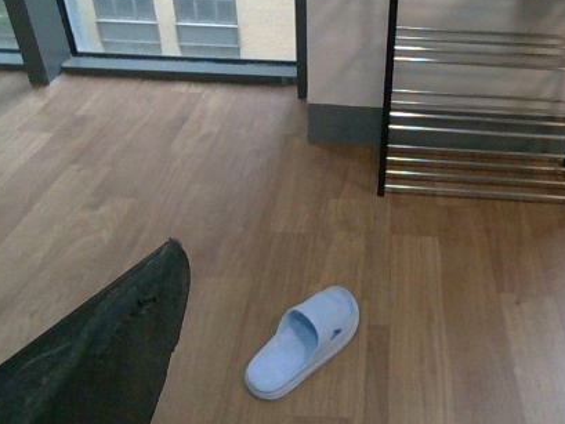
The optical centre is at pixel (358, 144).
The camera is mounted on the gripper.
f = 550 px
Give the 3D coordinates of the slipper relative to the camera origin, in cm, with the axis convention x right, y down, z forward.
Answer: (-6.0, 27.9, 82.3)
